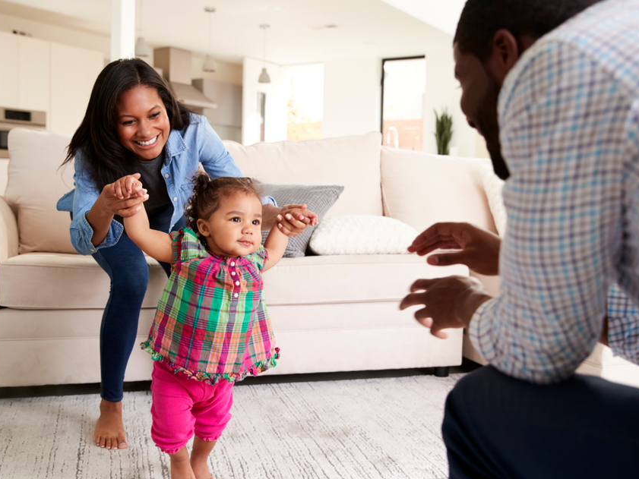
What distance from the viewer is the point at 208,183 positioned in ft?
4.80

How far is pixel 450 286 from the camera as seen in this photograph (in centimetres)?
81

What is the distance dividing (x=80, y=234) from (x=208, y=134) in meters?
0.48

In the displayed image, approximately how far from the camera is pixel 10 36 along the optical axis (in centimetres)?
566

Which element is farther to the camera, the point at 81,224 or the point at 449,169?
the point at 449,169

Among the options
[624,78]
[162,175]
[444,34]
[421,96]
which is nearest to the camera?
[624,78]

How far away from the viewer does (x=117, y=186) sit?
1.25m

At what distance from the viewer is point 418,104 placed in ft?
26.7

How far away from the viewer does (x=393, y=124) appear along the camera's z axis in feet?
27.6

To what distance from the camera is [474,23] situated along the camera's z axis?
2.37ft

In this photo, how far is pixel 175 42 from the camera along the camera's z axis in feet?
24.1

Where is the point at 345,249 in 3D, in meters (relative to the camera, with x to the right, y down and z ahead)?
(0.10, 0.04, 2.22)

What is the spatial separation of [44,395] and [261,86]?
7.38 m

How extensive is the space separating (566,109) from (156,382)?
1120 mm

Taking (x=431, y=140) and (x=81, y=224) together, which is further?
(x=431, y=140)

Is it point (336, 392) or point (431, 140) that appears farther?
point (431, 140)

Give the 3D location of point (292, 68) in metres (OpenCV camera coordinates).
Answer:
(-0.45, -2.76, 9.25)

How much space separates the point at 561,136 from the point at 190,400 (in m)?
1.09

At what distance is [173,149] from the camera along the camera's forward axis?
1.63 meters

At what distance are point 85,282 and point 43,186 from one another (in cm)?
60

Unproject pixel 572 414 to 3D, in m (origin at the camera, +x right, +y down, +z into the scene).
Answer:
(0.28, 0.19, 0.64)

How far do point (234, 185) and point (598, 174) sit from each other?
99 cm

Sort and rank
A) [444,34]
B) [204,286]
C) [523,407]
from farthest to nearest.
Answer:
[444,34], [204,286], [523,407]
